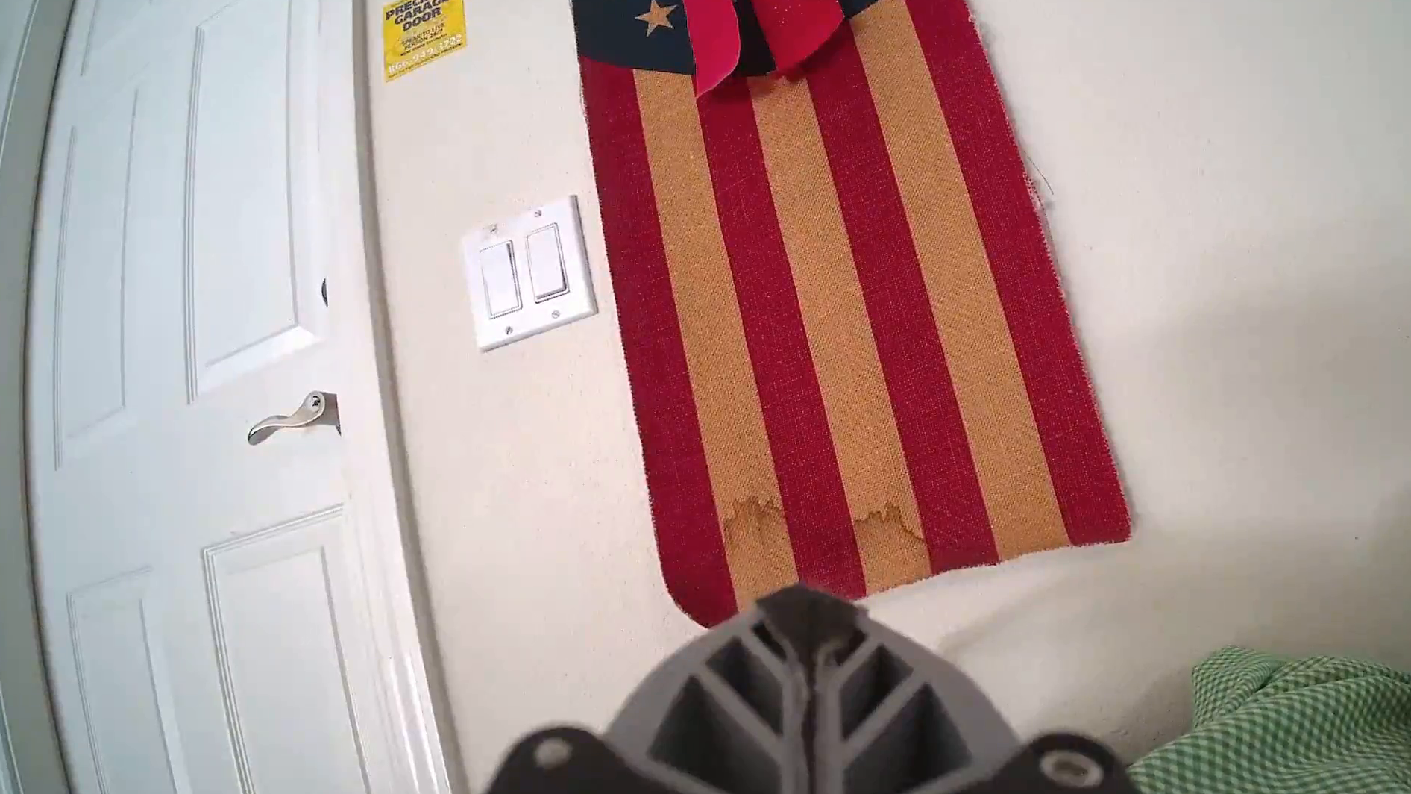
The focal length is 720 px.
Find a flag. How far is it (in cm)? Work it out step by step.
Position in the image: (867, 407)
Edges: (612, 280), (1020, 156)
Span in the image = √((1020 − 612)² + (280 − 156)²) = 426 px
True span ≈ 34.2 cm
Depth = focal length × true span ÷ span in the image = 720 × 34.2 ÷ 426 = 57.8 cm
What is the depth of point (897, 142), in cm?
57.1
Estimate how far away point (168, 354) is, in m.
0.815
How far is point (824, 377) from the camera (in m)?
0.560
